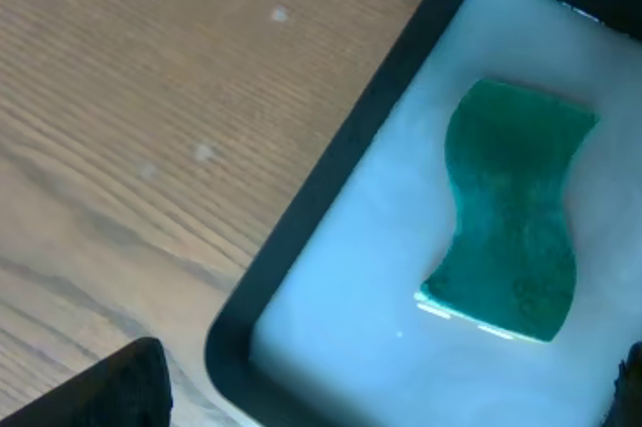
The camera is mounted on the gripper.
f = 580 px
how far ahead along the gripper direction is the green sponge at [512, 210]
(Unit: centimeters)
16.2 centimeters
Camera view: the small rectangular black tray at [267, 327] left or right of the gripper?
left
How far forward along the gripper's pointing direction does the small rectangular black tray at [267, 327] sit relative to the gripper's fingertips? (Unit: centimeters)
15.7 centimeters
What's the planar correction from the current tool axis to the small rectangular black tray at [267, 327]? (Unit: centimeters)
left by 6.5 centimeters and down by 13.1 centimeters
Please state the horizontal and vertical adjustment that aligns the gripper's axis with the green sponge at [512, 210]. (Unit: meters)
right by 0.055 meters and down by 0.064 meters
